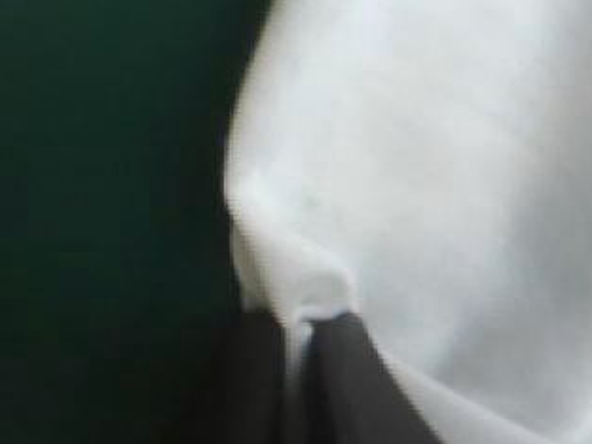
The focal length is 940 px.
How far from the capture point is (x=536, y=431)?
0.123 metres

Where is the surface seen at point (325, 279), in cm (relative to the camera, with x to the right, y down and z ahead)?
(0.3, 0.7, 10.9)

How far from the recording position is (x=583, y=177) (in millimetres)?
108

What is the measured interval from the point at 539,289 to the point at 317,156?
33 mm

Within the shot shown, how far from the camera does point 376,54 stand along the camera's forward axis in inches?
3.96

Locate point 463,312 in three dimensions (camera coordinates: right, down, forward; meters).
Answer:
(0.020, 0.011, 0.116)

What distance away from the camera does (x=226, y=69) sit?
96 mm

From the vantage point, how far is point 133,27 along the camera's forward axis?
3.70 inches

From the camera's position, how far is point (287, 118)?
0.326 ft

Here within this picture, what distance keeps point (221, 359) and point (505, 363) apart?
0.038m

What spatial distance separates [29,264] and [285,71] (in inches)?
1.46

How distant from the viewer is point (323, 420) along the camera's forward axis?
0.311 ft

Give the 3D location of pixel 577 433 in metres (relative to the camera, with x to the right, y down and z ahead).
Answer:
(0.036, 0.027, 0.123)

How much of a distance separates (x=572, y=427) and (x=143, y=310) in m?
0.056

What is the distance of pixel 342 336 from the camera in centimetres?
10.8

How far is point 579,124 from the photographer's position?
10.6 centimetres

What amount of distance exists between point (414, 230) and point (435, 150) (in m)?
0.010
